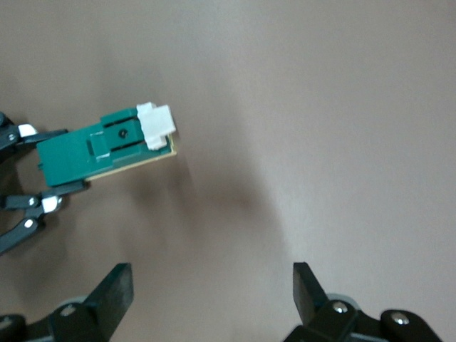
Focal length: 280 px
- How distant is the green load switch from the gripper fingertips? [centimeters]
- 15.1 cm
